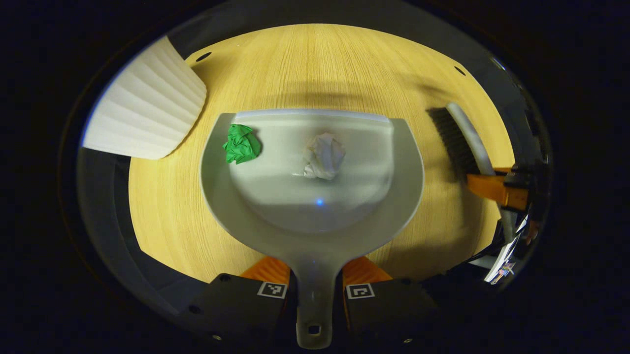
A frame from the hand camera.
### How much is the distance from the green paper ball at pixel (x=241, y=144) to point (x=406, y=190)?
A: 24 cm
B: 16 cm
B

### Tell me how far into the scene the pale grey dustpan at pixel (x=315, y=207) sits, measured from the camera.
A: 7 cm
B: 10 cm
C: 15 cm
D: 4 cm
C

### Distance of point (x=238, y=153) from the lens?
A: 14 cm
B: 20 cm
A

